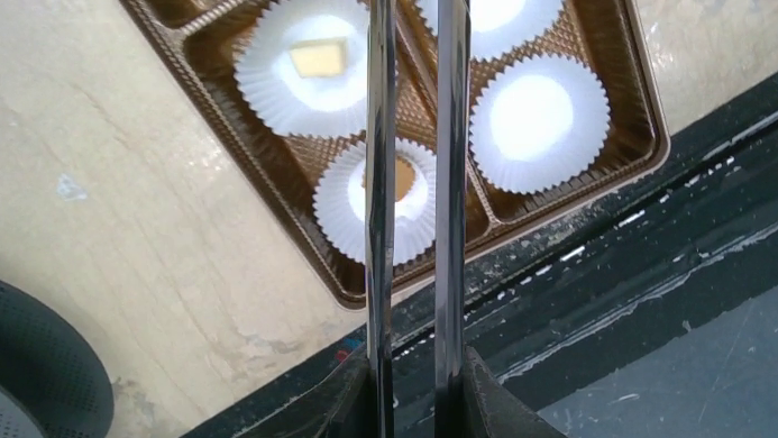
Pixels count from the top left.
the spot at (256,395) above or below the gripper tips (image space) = below
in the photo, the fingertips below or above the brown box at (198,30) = below
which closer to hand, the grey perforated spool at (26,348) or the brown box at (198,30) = brown box
